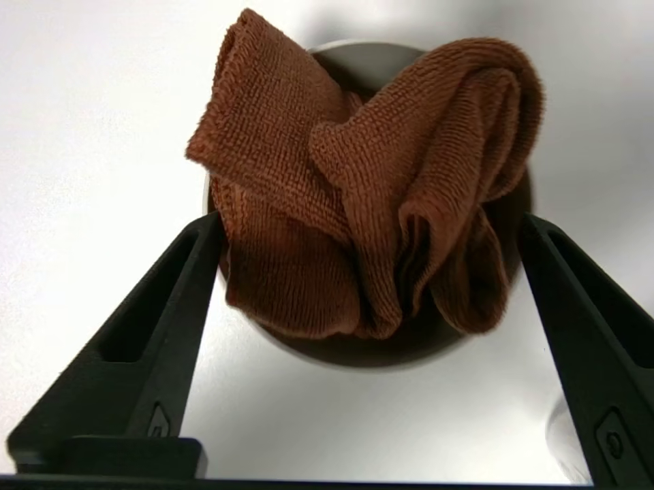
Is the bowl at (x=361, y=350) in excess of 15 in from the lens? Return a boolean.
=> False
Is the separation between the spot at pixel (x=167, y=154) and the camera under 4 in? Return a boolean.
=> False
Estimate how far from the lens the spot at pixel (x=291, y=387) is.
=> 8.6 in.
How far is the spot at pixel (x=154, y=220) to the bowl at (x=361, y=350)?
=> 4.4 in.
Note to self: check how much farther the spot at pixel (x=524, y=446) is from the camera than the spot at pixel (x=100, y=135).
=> 1.3 in.
